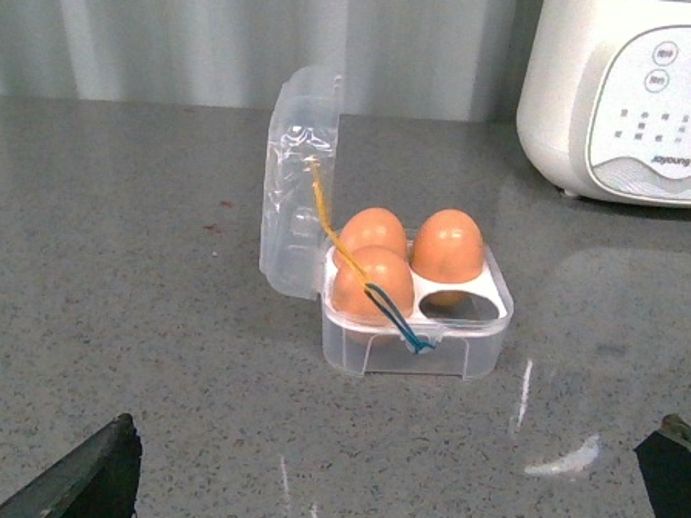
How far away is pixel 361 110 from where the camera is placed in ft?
2.54

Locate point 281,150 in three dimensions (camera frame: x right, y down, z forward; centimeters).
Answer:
(-2.9, -4.9, 28.4)

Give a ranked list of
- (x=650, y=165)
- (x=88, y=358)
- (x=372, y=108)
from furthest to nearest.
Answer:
(x=372, y=108), (x=650, y=165), (x=88, y=358)

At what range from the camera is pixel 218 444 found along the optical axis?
0.28 metres

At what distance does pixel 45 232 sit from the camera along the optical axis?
0.45 metres

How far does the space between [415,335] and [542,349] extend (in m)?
0.10

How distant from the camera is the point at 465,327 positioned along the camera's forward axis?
0.31 m

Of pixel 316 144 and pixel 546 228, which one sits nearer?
pixel 316 144

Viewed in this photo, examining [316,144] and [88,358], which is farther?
[88,358]

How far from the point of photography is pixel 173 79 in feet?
2.50

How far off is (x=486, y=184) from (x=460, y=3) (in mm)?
254

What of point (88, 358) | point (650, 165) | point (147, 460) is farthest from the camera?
point (650, 165)

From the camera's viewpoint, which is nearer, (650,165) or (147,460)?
(147,460)

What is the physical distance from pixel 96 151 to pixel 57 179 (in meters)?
0.08

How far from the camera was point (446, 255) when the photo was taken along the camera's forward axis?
0.35m

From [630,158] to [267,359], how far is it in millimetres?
346

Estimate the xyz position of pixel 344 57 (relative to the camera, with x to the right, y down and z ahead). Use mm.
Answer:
(-1, -237, 747)

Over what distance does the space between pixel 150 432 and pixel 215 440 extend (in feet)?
0.10

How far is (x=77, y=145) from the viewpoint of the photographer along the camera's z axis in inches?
24.39

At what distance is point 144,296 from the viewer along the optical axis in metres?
0.38

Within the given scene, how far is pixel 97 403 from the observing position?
0.29m

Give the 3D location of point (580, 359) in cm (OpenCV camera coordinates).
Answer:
(13.4, 5.8, 35.0)

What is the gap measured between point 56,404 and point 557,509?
0.24 meters
